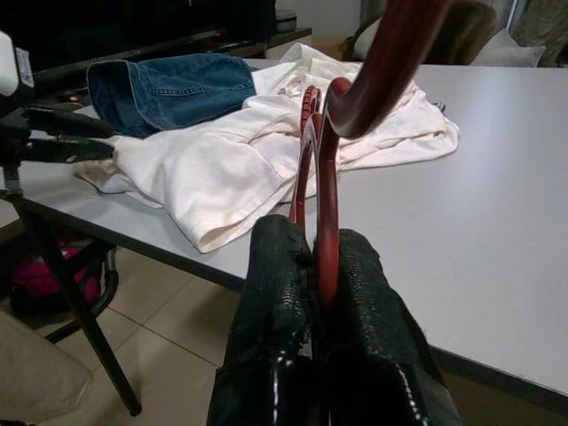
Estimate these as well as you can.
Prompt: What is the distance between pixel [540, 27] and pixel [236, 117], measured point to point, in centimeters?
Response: 135.5 centimeters.

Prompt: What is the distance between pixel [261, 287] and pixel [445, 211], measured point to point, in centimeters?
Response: 27.2 centimeters.

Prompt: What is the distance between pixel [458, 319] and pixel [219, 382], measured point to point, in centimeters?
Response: 18.8 centimeters.

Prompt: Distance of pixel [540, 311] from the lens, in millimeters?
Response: 209 millimeters.

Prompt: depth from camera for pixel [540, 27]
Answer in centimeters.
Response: 119.7 centimeters.

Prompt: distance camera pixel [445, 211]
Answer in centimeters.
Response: 29.8 centimeters.

